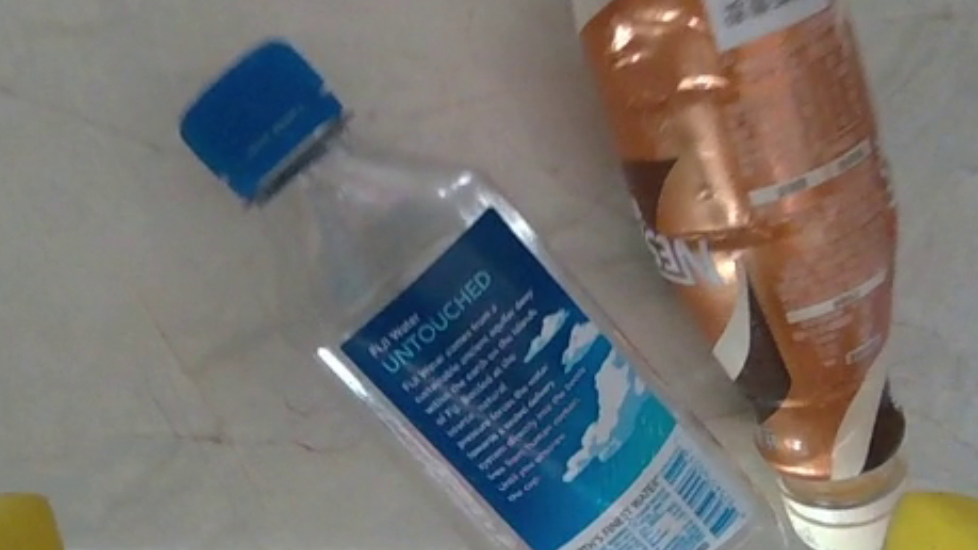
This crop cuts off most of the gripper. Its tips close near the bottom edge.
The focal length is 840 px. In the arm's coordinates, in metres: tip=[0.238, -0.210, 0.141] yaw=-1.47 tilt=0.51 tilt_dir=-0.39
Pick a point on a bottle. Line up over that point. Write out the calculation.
Bottle: at (499, 384)
Where the gripper would land: (378, 403)
Gap right in the image ≈ 0.023 m
Gap up in the image ≈ 0.003 m
Image right, in the arm's axes = (cos(yaw), sin(yaw)) = (cos(-1.47), sin(-1.47)) = (0.101, -0.995)
Image up, in the arm's axes = (-sin(yaw), cos(yaw)) = (0.995, 0.101)
Move = gap right × image right + gap up × image up = 0.023 × (0.101, -0.995) + 0.003 × (0.995, 0.101) = (0.005, -0.023) m
New position = tip + move = (0.238, -0.210) + (0.005, -0.023) = (0.243, -0.233) m
Length of the move = √(0.005² + (-0.023)²) = 0.024 m
Lined up before moving (within 0.02 m)? 0.024 ≥ 0.02, so no
